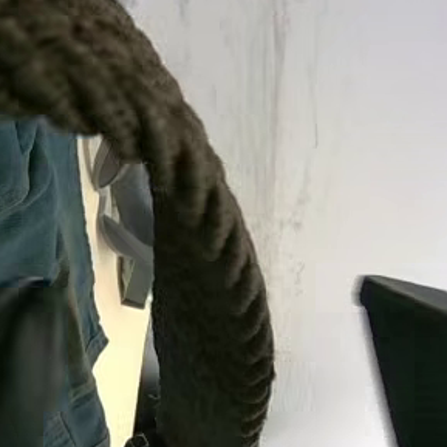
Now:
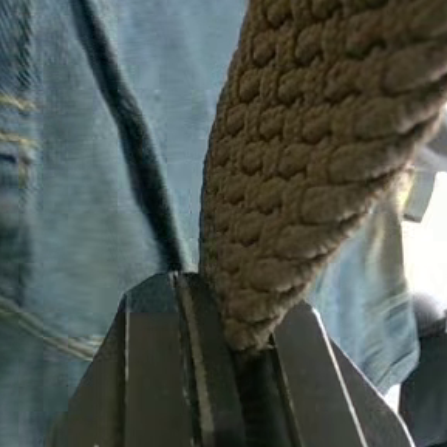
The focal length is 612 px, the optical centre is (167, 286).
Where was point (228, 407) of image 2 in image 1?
on the gripper
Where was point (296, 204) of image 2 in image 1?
moved
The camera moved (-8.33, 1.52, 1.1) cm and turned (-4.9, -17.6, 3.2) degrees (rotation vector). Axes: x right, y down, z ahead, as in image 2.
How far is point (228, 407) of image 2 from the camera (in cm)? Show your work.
In image 1: it moves with the camera, so can't triangulate
Depth ≈ 6.2 cm
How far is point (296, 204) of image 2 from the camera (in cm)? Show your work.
In image 1: it moved, so can't triangulate
Depth ≈ 6.3 cm
